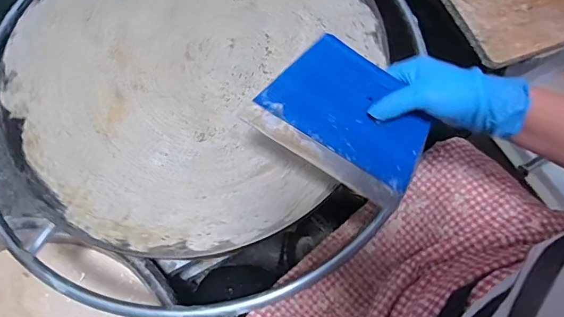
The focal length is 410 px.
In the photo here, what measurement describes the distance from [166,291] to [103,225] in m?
0.184

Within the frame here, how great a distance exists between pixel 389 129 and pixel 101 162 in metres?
0.377

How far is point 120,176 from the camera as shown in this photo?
21.51 inches

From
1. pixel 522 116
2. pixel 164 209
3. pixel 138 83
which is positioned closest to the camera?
pixel 522 116

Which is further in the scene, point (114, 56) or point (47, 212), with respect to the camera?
point (114, 56)

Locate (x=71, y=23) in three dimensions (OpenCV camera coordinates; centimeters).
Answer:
(-33.4, -21.4, 62.8)

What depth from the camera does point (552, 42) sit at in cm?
61.9

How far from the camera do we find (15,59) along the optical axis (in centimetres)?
61.0

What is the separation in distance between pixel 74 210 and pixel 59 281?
0.098 metres

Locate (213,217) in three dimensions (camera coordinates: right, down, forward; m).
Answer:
(-0.086, 0.074, 0.525)

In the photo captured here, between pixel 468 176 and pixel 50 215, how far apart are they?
56.9 centimetres

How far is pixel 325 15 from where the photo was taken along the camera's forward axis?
0.619m

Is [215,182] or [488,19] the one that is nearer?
[215,182]

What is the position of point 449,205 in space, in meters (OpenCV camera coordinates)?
(0.233, 0.064, 0.593)

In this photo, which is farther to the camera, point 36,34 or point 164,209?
point 36,34

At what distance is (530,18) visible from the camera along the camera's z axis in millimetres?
633

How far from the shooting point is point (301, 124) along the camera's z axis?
1.430 feet

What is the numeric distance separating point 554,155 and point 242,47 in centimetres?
41.0

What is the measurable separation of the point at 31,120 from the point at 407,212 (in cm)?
56.7

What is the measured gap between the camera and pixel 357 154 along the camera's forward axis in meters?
0.444

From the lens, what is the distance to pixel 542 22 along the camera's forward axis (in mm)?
630

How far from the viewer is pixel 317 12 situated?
621mm

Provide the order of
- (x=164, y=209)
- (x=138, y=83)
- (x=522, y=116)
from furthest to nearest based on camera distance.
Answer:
(x=138, y=83) > (x=164, y=209) > (x=522, y=116)
